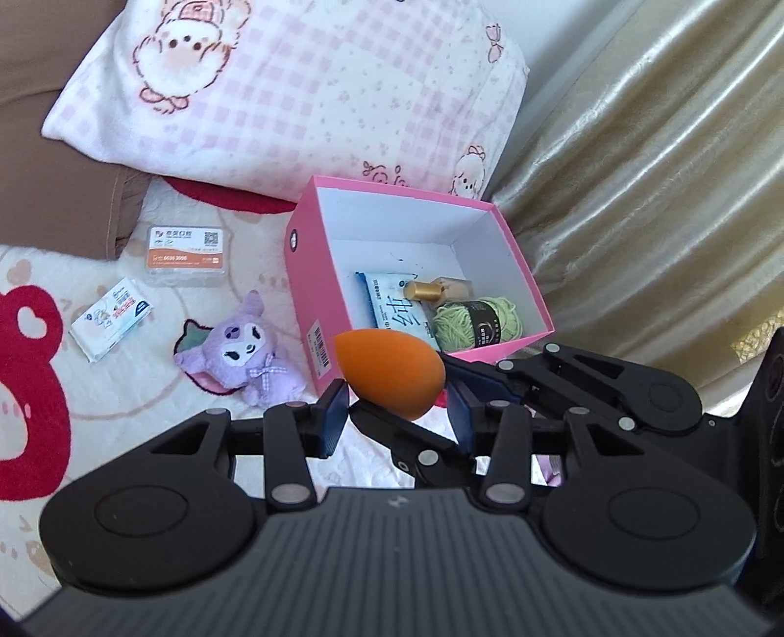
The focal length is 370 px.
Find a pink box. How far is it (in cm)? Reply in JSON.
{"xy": [314, 275], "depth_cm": 34.1}
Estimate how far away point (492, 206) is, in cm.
51.4
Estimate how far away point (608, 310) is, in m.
0.66
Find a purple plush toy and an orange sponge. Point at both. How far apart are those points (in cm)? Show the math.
Purple plush toy: pixel (240, 355), depth: about 30.6 cm
Orange sponge: pixel (390, 374), depth: about 15.1 cm
Offset across the image: about 13.8 cm
Depth offset = 30.6 - 15.1 = 15.5 cm
Straight-line distance = sqrt(offset across the image^2 + depth offset^2) = sqrt(13.8^2 + 15.5^2) = 20.8 cm
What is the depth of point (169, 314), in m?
0.32
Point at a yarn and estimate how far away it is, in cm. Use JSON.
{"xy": [478, 321], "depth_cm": 43.3}
